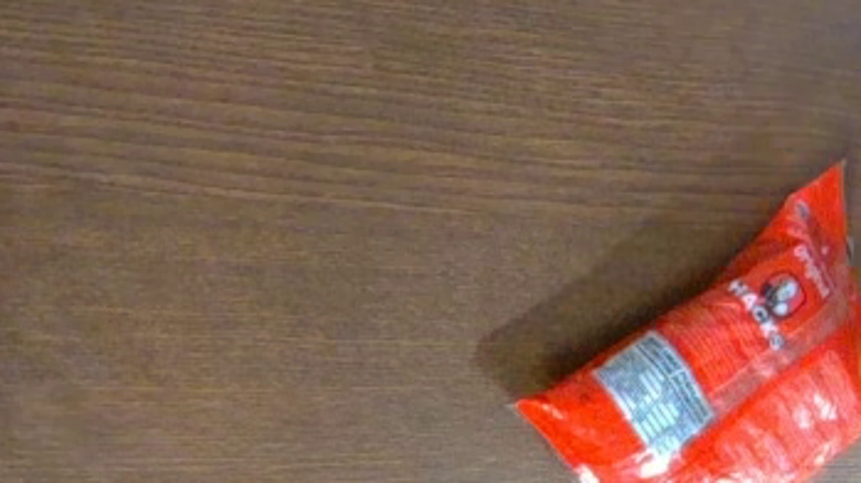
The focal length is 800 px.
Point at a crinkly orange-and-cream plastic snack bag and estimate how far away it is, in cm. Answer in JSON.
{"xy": [719, 405], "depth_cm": 31.3}
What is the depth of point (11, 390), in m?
0.301
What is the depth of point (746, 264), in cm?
32.7
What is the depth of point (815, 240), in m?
0.332
